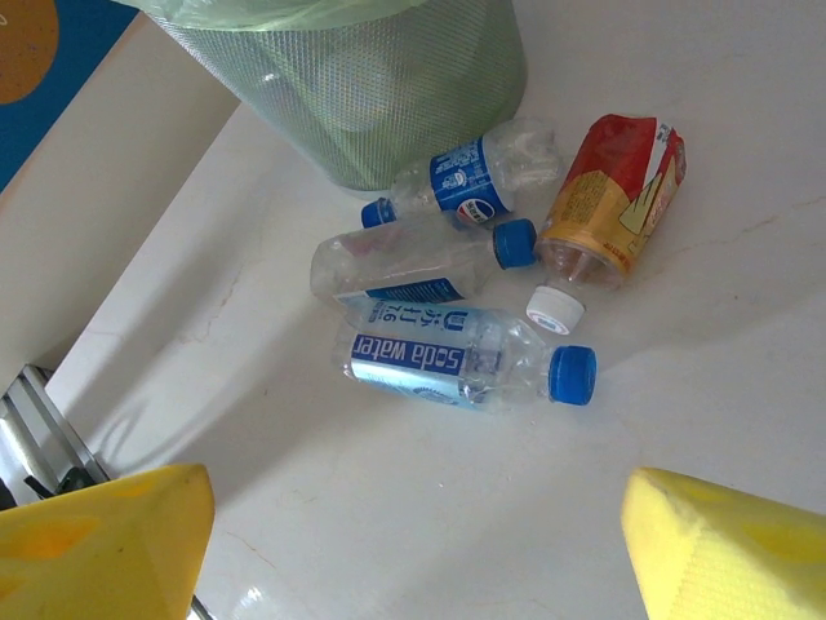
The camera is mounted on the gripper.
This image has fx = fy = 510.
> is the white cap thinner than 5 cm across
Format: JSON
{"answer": true}
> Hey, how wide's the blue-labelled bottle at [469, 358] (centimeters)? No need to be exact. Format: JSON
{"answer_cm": 6}
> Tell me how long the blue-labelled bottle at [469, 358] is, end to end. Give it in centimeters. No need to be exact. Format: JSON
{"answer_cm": 16}
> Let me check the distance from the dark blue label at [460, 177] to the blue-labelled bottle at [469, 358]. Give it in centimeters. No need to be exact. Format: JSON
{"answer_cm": 13}
